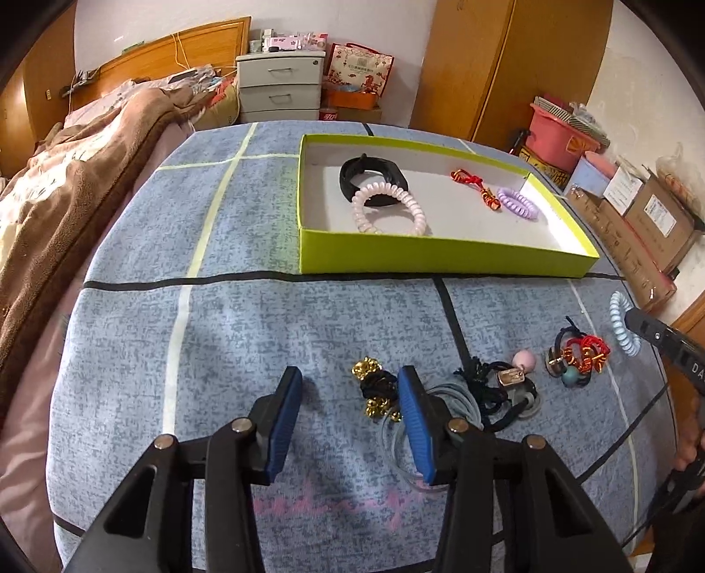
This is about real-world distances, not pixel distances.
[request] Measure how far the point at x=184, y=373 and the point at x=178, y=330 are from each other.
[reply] approx. 0.025 m
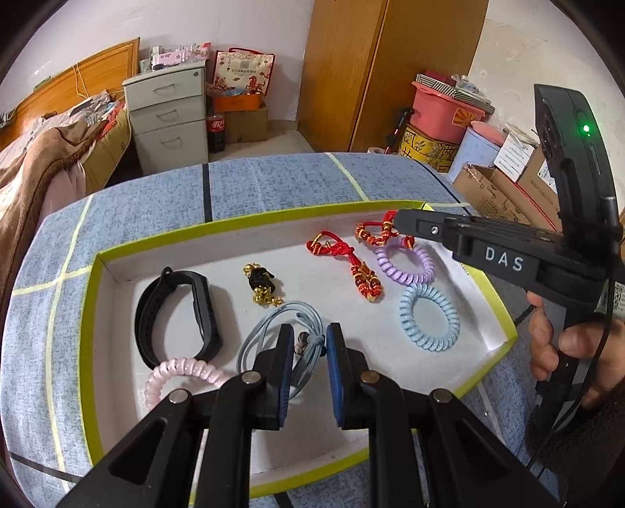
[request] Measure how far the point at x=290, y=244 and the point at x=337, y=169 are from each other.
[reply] approx. 0.138 m
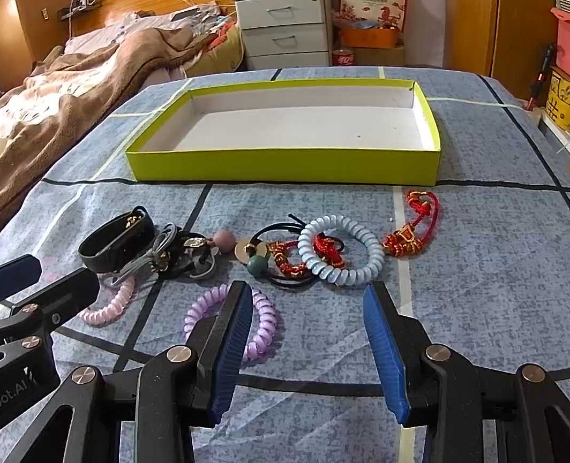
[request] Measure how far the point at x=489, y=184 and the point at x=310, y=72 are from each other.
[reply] approx. 0.317 m
